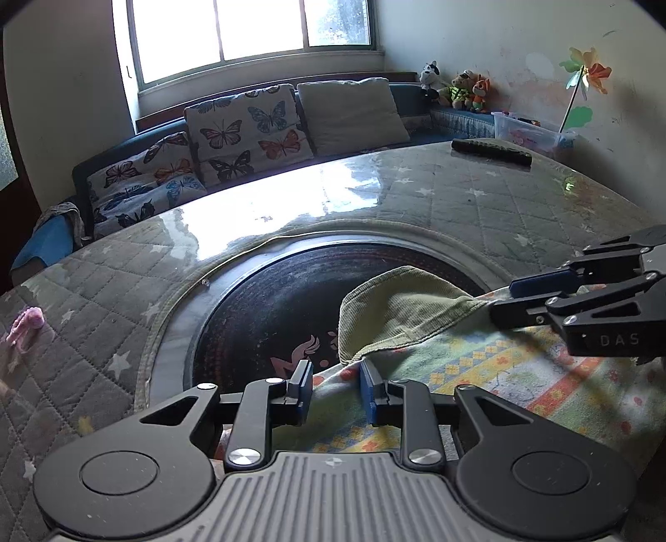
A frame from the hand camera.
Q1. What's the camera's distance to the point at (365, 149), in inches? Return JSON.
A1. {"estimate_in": 64.1}

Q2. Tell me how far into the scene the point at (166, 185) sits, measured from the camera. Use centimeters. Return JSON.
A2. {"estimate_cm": 127.0}

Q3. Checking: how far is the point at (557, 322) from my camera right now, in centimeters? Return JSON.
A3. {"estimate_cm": 12.9}

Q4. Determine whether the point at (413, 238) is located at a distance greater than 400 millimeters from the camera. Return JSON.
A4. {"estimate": false}

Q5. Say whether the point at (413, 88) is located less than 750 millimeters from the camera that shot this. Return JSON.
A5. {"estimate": false}

